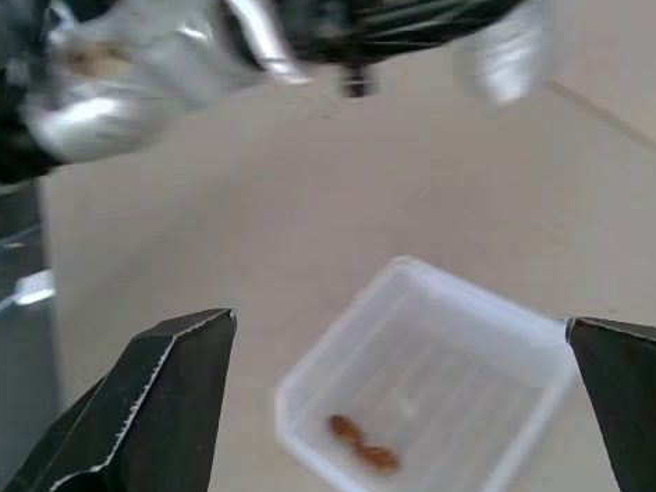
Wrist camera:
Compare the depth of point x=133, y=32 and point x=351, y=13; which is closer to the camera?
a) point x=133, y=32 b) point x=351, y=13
b
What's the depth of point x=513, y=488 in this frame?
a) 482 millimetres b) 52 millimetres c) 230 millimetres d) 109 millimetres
c
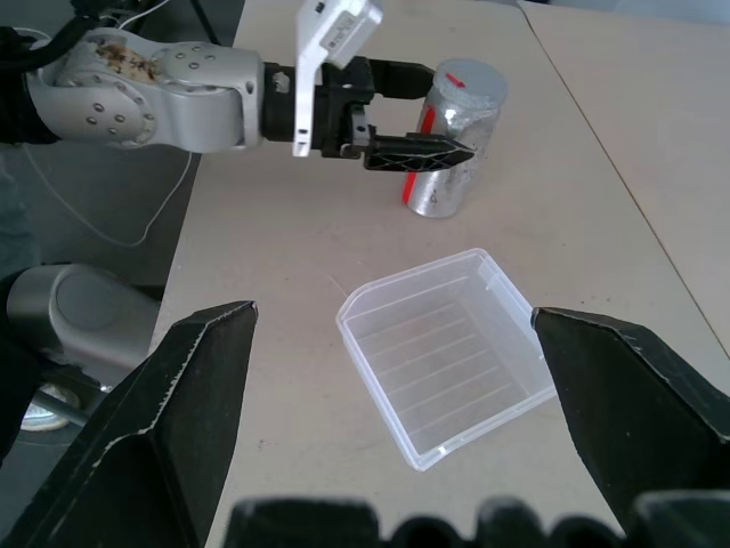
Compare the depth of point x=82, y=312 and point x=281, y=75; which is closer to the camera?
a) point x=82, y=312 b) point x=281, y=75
b
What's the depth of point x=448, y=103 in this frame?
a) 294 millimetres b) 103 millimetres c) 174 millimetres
a
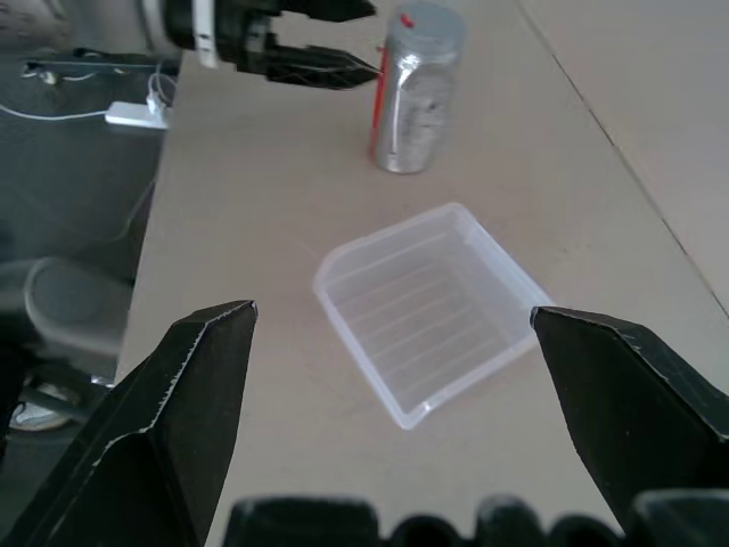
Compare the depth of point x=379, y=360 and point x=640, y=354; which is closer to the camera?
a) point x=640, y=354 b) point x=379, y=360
a
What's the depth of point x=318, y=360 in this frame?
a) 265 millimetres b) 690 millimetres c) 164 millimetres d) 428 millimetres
a
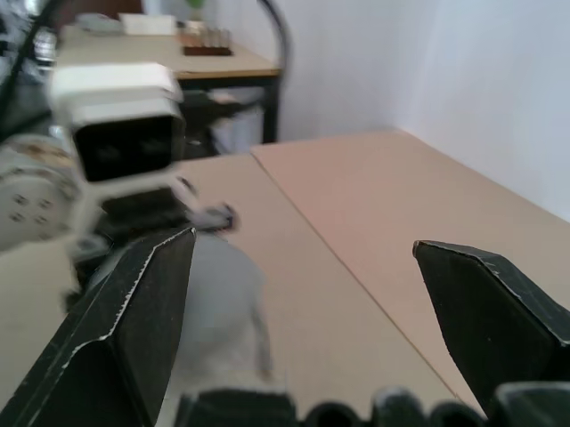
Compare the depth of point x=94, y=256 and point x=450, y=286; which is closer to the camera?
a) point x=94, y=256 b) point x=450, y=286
b
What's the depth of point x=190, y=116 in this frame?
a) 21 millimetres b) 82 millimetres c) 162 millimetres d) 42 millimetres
c
